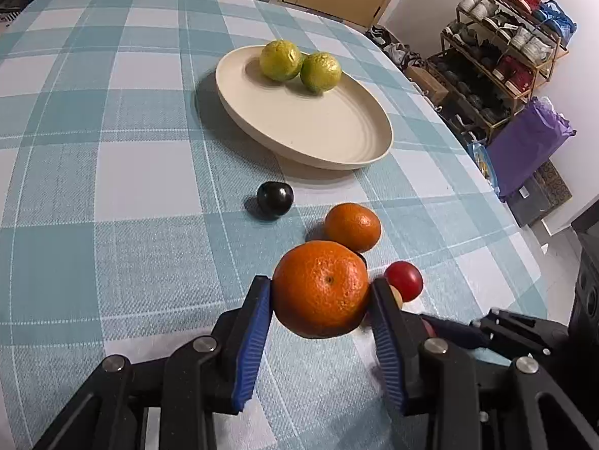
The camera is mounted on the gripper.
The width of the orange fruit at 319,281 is 3.7 centimetres.
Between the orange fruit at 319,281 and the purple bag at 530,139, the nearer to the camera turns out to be the orange fruit.
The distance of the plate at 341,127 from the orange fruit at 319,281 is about 24.8 centimetres.
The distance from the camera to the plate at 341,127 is 33.5 centimetres.
